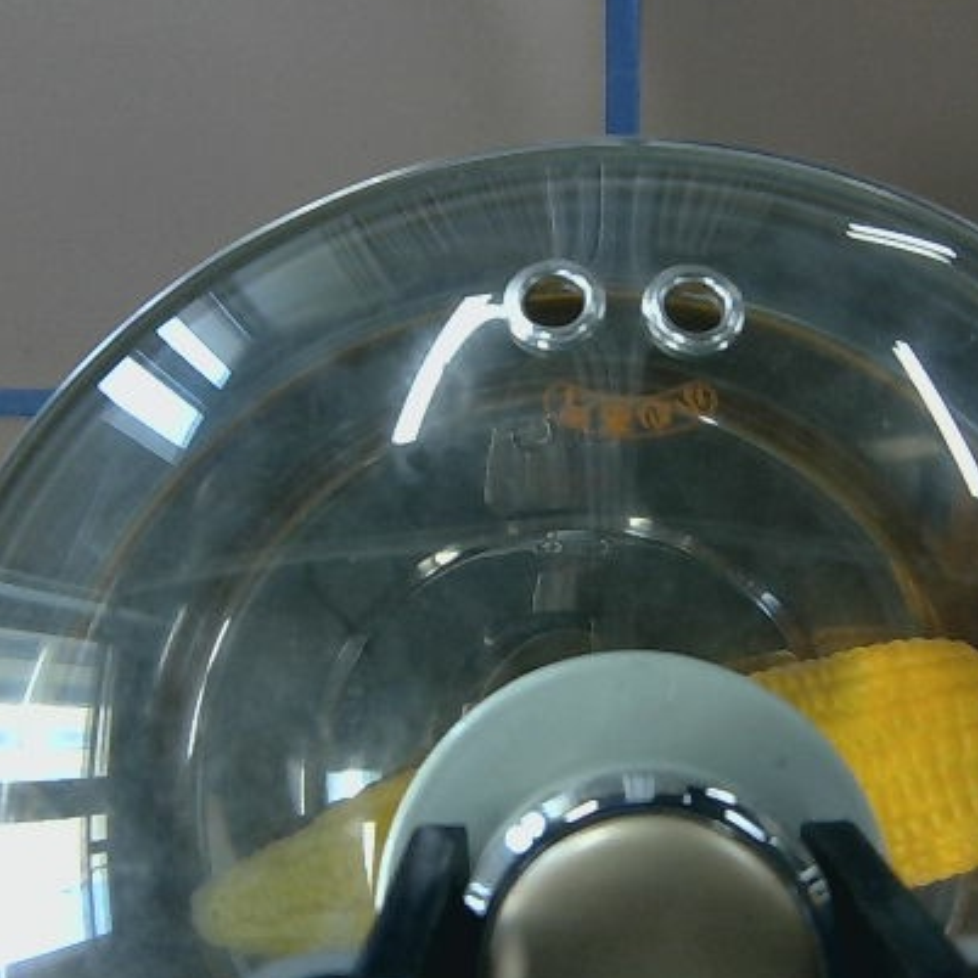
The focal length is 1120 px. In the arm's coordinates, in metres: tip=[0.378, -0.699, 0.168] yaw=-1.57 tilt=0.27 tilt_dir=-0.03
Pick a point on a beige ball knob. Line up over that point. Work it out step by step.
Beige ball knob: at (641, 918)
Spot straight below the gripper: (633, 882)
Error right in the picture ~ -0.001 m
Error up in the picture ~ 0.003 m
Picture right, in the arm's axes = (cos(yaw), sin(yaw)) = (cos(-1.57), sin(-1.57)) = (0.001, -1.000)
Picture up, in the arm's axes = (-sin(yaw), cos(yaw)) = (1.000, 0.001)
Move = error right * picture right + error up * picture up = -0.001 * (0.001, -1.000) + 0.003 * (1.000, 0.001) = (0.003, 0.001) m
Target = tip + move = (0.378, -0.699) + (0.003, 0.001) = (0.381, -0.698) m
Length of the move = sqrt(0.003**2 + 0.001**2) = 0.003 m
Lined up before the move (within 0.02 m)? 0.003 < 0.02, so yes
